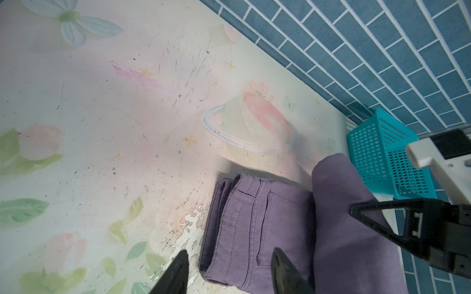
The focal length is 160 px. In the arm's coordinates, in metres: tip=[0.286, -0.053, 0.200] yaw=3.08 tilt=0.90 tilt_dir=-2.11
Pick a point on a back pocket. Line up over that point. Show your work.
Back pocket: at (283, 227)
Where the gripper would land: (169, 222)
Gap right in the image ≈ 0.208 m
Gap up in the image ≈ -0.014 m
Image right, in the arm's axes = (cos(yaw), sin(yaw)) = (cos(3.08), sin(3.08)) = (-0.998, 0.062)
Image up, in the arm's axes = (-sin(yaw), cos(yaw)) = (-0.062, -0.998)
Move = gap right × image right + gap up × image up = 0.208 × (-0.998, 0.062) + (-0.014) × (-0.062, -0.998) = (-0.207, 0.027) m
Target = tip + move = (0.286, -0.053) + (-0.207, 0.027) = (0.079, -0.026) m
Distance to move = √((-0.207)² + 0.027²) = 0.209 m
Already lined up (within 0.02 m)? 0.209 ≥ 0.02, so no
